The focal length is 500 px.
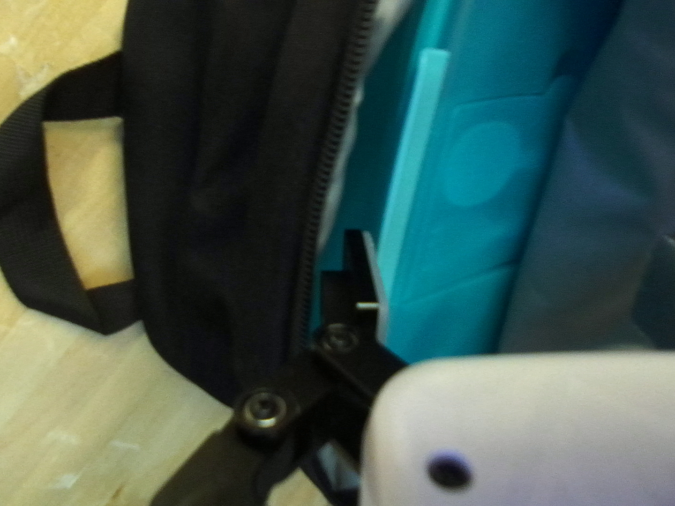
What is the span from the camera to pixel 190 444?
0.30 meters

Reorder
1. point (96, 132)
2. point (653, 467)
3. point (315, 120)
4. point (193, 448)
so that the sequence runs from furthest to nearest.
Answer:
1. point (193, 448)
2. point (96, 132)
3. point (315, 120)
4. point (653, 467)

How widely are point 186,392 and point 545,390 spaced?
249mm

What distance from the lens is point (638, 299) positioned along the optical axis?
158mm

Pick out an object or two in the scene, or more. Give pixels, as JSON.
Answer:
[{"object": "teal lunch box", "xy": [482, 159]}]

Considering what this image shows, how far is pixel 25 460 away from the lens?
0.763 feet

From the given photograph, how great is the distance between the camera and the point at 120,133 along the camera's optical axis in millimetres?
206

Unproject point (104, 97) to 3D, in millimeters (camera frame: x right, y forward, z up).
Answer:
(-95, 194, 63)

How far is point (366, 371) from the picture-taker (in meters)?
0.10

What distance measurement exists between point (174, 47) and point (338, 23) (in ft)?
0.29

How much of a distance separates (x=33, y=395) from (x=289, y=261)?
0.528 ft

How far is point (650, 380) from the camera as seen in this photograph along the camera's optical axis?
0.260 ft

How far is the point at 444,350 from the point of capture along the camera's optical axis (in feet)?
0.82

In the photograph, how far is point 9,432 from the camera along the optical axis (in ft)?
0.73

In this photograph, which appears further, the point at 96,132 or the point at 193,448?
the point at 193,448

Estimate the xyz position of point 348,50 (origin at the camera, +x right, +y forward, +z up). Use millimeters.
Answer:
(3, 125, 52)

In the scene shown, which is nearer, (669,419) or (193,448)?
(669,419)

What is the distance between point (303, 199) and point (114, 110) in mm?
110
